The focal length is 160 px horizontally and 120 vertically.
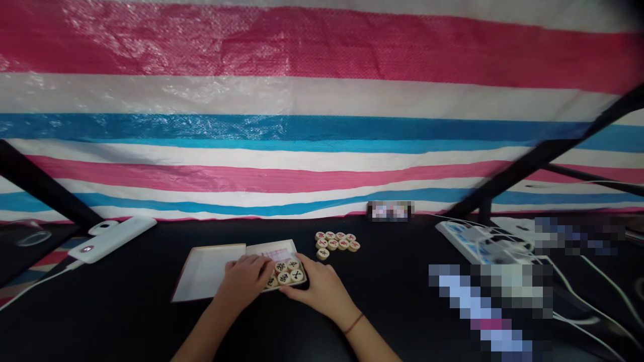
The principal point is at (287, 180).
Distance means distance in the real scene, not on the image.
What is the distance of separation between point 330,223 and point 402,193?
0.261 m

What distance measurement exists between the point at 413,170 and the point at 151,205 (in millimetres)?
649

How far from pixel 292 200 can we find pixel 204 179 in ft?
0.660

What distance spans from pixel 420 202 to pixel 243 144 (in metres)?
0.626

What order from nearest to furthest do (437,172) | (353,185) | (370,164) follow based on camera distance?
1. (370,164)
2. (353,185)
3. (437,172)

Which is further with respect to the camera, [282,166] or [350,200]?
[350,200]

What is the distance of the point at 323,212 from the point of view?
0.505 metres

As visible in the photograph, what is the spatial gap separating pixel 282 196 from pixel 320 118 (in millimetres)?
222

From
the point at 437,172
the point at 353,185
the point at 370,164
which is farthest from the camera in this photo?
the point at 437,172

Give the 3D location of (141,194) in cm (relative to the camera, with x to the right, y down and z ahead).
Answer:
(-32.0, 4.2, 34.8)

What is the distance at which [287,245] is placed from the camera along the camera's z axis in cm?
40.9

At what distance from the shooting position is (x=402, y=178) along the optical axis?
1.316 feet

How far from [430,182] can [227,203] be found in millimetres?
556

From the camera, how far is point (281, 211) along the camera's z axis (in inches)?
16.93

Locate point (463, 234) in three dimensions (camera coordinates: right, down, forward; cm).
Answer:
(51.9, 21.4, 46.8)

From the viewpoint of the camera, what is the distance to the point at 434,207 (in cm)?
56.4

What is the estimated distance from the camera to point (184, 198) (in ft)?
1.173

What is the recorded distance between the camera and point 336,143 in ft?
0.898

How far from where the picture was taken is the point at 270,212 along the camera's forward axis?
0.431 metres

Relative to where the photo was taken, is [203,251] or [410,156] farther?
[203,251]

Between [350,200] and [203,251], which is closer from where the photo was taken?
[203,251]

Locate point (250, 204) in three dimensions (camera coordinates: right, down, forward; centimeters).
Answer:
(-8.8, 7.4, 37.3)

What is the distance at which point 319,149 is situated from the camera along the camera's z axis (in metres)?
0.282
